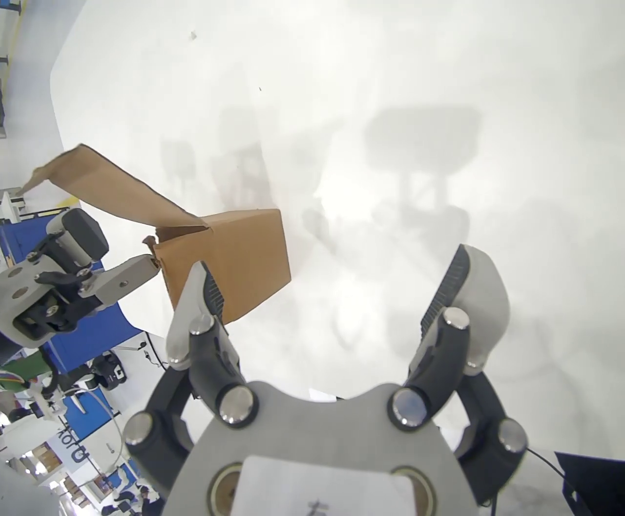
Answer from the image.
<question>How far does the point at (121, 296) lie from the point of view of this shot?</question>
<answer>The point at (121, 296) sits 171 mm from the camera.</answer>
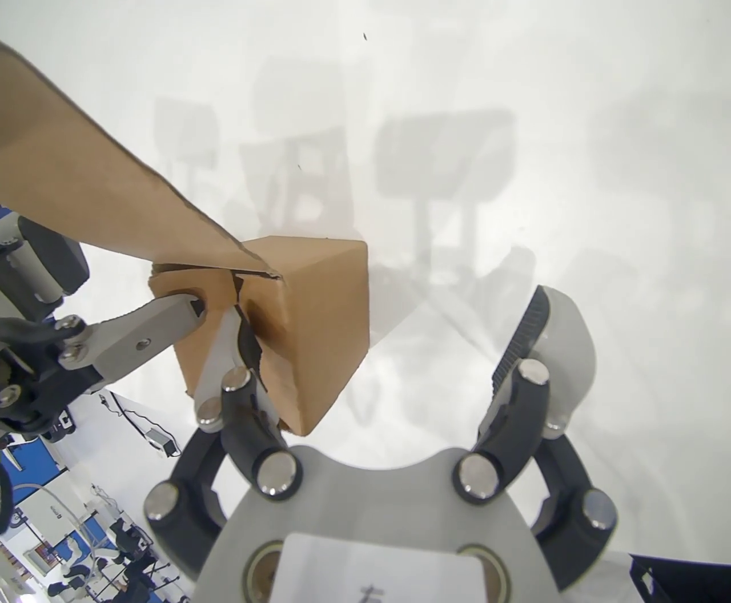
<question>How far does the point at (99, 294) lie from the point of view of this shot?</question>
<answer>The point at (99, 294) sits 316 mm from the camera.</answer>
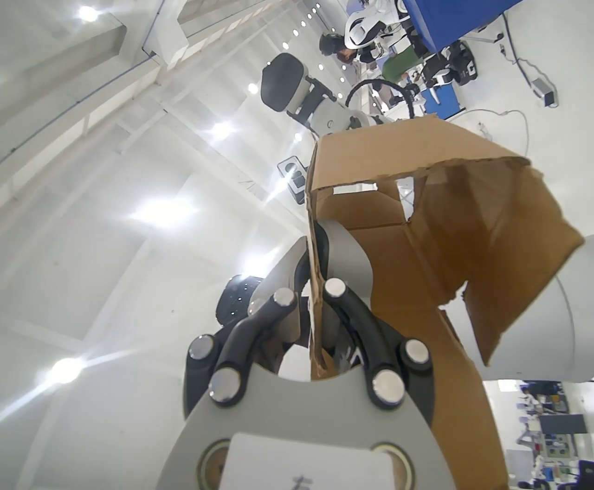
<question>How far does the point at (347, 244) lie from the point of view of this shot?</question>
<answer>The point at (347, 244) sits 106 mm from the camera.</answer>
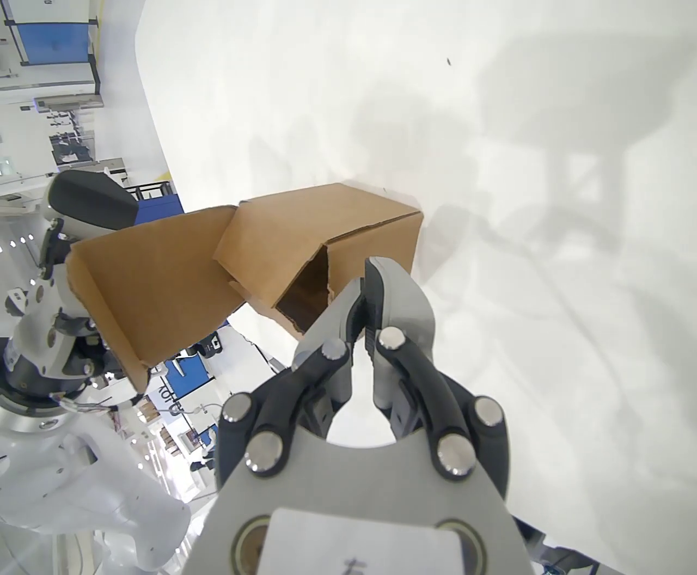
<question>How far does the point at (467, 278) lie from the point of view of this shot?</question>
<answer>The point at (467, 278) sits 161 mm from the camera.</answer>
